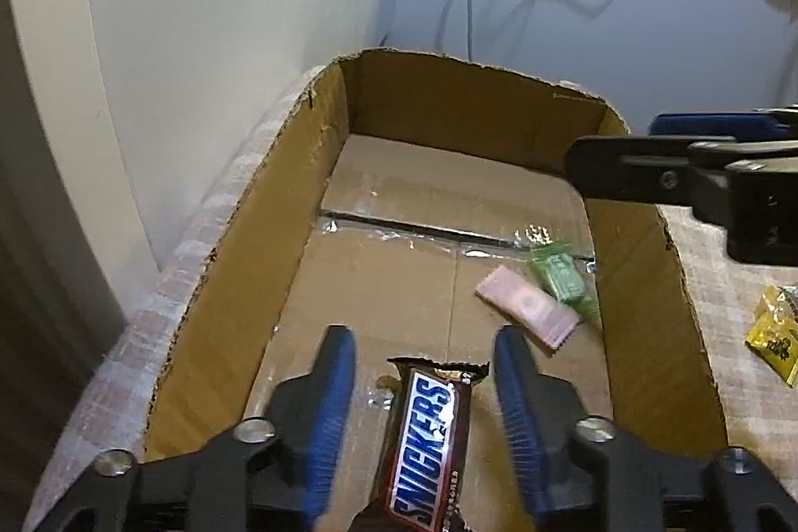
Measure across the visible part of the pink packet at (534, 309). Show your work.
Actual size ≈ 4.9 cm
Edge pixels: (488, 274), (568, 334)
Size in the image = √((568 − 488)² + (334 − 274)²) = 100 px
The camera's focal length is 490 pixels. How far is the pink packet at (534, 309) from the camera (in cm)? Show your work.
Depth = focal length × actual size / size in the image = 490 × 4.9 / 100 = 24.0 cm
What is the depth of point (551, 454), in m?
0.073
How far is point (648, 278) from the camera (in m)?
0.201
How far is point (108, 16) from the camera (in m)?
0.144
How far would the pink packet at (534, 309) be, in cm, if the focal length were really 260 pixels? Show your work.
Depth = focal length × actual size / size in the image = 260 × 4.9 / 100 = 12.7 cm
